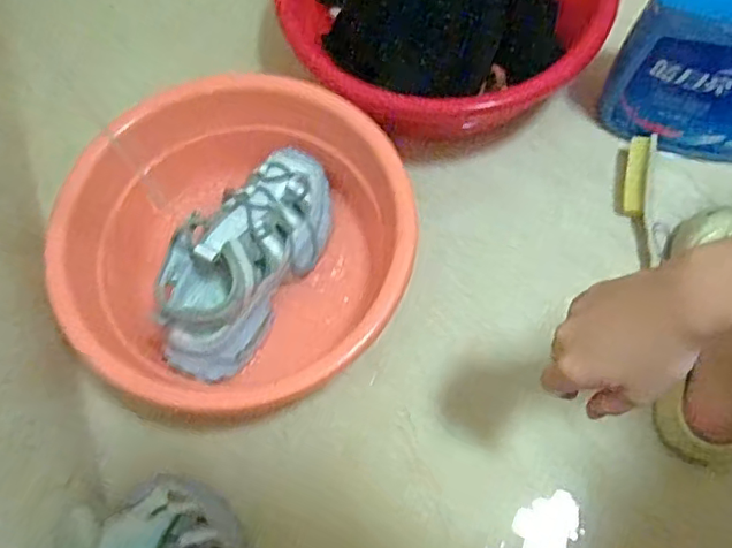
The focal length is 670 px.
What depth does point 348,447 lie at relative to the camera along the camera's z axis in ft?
2.236

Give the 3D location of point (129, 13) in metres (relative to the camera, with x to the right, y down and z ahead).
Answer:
(-0.304, -0.335, 0.860)

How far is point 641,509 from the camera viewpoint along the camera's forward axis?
2.093 feet

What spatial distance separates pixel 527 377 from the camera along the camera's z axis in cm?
69.1

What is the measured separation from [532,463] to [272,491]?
0.260 metres

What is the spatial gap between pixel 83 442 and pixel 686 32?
67.0cm

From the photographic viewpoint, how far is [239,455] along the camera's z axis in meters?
0.670

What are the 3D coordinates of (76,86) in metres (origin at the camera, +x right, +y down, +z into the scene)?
(-0.371, -0.239, 0.857)

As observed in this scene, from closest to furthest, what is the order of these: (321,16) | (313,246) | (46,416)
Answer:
(46,416)
(313,246)
(321,16)

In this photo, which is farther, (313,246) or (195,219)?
(313,246)

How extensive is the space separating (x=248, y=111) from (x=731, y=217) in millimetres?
493

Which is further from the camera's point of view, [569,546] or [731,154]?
[731,154]

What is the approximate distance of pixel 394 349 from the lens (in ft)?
2.319

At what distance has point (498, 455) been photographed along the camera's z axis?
678 mm

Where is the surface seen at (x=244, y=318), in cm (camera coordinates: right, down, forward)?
(-11.8, 4.3, 65.2)

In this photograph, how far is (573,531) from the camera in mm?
640

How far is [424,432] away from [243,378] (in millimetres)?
193

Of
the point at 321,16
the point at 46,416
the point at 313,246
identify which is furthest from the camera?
the point at 321,16

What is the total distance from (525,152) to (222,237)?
0.360m

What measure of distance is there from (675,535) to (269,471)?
389 millimetres

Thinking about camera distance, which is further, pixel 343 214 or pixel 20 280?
pixel 343 214

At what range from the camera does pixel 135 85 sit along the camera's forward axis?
0.886 metres

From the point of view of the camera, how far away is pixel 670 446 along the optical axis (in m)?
0.641
